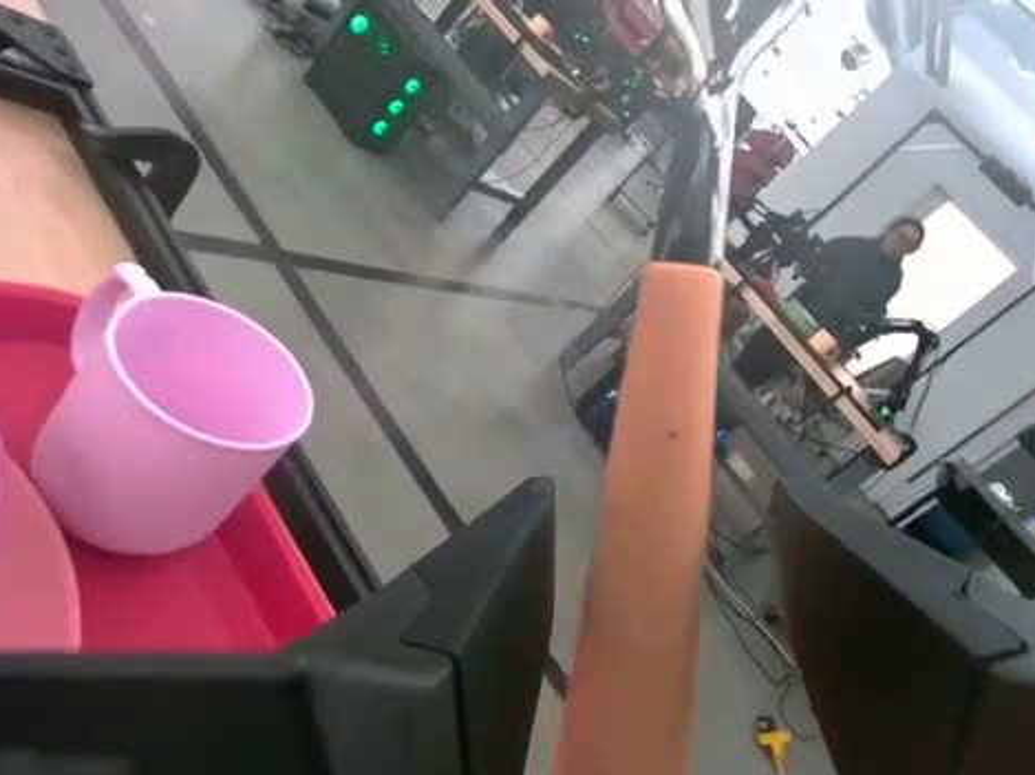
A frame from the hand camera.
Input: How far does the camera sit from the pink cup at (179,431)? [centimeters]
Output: 26.4 cm.
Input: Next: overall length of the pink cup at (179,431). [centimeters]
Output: 11.3 cm.
